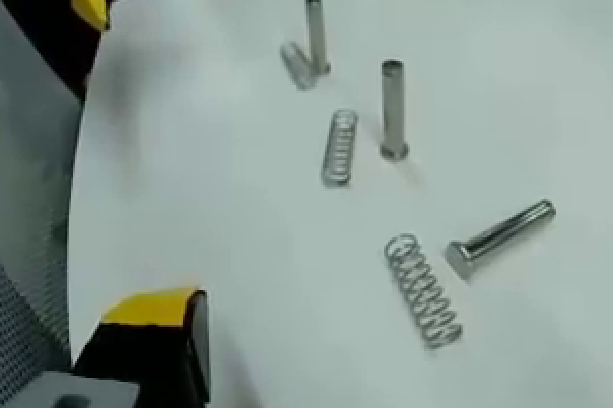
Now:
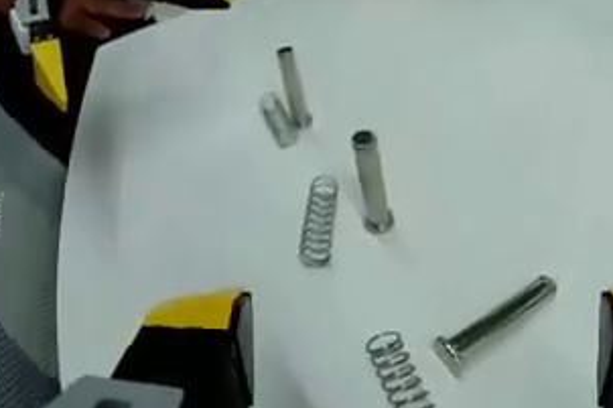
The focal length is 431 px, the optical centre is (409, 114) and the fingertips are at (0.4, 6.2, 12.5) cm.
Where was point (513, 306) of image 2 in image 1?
[519, 219]
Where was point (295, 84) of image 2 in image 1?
[319, 32]
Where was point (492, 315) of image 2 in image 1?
[501, 226]
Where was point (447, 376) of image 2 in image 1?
[458, 281]
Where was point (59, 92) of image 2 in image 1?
[100, 14]
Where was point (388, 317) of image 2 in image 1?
[404, 228]
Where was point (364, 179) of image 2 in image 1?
[387, 108]
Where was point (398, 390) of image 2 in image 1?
[414, 289]
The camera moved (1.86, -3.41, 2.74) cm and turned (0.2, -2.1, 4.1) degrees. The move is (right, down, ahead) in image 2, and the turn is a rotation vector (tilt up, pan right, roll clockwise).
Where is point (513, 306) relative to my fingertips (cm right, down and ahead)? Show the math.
Match in image 1: (519, 219)
Lens distortion: too large to triangulate
Depth ≈ 16.5 cm
Right of the camera ≈ 4.4 cm
Down from the camera ≈ 8.1 cm
Offset = (right, down, depth) - fingertips = (4.4, 8.1, 16.5) - (0.4, 6.2, 12.5) = (4.0, 1.9, 4.0) cm
Would the fingertips close on that exact spot? no
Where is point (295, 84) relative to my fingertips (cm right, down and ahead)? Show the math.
Match in image 1: (319, 32)
Lens distortion: small
With the camera's turn undone = (319, 32) rotated by (-0.2, 2.1, -4.1) degrees = (330, 40)
Shift in y = 40 - 84 = -44 px
Pixels from centre = 40 - 114 = -74 px
Depth = (focal length * move down - pixels from centre * move ahead) / shift = (431 * (-3.41) - (-74) * 2.74) / (-44) = (-1469.71 - (-202.76)) / (-44) = -1266.95 / (-44) = 28.8 cm
Right of the camera ≈ -7.8 cm
Down from the camera ≈ -2.1 cm
Offset = (right, down, depth) - fingertips = (-7.8, -2.1, 28.8) - (0.4, 6.2, 12.5) = (-8.2, -8.3, 16.3) cm
Would the fingertips close on that exact spot? no
